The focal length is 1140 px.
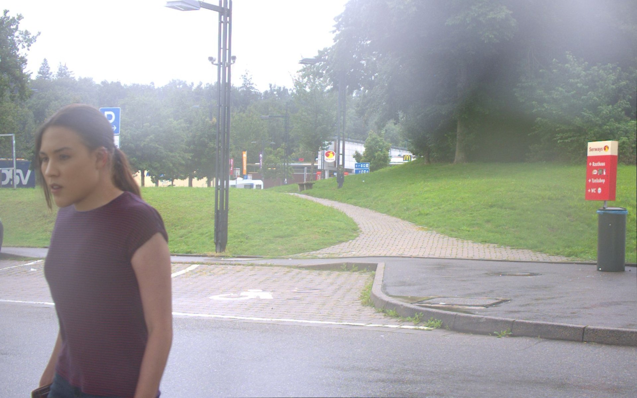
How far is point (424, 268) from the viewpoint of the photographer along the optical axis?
1810 cm

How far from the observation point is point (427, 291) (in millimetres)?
14600

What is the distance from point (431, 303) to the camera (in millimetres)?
13324

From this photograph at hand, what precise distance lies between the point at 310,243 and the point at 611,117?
19371mm

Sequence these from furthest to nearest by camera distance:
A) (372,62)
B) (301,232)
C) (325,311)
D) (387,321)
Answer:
(372,62) → (301,232) → (325,311) → (387,321)

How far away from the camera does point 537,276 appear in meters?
16.9

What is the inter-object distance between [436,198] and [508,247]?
12.0 m

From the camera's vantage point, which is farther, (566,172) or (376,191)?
(376,191)

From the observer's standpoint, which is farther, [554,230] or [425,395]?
[554,230]

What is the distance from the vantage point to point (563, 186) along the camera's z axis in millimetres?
31685

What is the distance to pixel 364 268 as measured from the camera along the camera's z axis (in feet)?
62.6

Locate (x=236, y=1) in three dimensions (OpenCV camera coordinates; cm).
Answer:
(-165, -394, 2329)

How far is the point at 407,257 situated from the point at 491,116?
1042 inches

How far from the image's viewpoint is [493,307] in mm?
12876

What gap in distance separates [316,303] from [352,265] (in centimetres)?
439

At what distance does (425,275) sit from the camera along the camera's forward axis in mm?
16846

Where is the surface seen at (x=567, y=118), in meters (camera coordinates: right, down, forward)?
(9.10, -2.76, 41.19)

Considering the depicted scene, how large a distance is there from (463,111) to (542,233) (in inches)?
735

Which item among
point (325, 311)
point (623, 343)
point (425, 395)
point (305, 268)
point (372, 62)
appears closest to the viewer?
point (425, 395)

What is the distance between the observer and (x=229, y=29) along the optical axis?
76.1 ft

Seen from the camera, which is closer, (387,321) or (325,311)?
(387,321)

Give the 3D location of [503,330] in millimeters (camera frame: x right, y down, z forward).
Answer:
(1864, 1348, 11352)

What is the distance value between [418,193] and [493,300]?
22884mm
